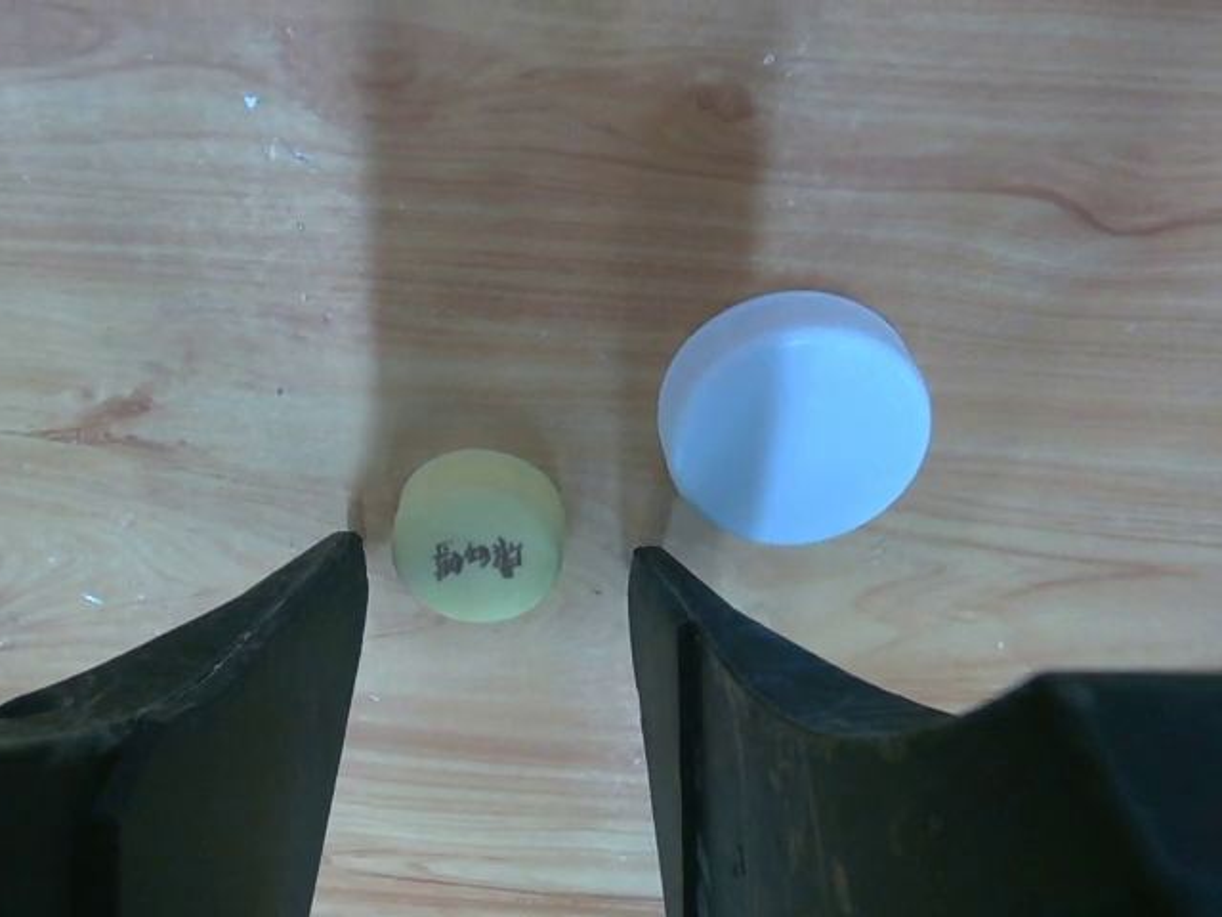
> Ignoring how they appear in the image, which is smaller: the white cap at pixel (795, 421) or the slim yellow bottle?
slim yellow bottle
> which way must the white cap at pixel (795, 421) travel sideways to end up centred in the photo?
left
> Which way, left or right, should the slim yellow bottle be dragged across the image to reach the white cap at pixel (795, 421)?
right
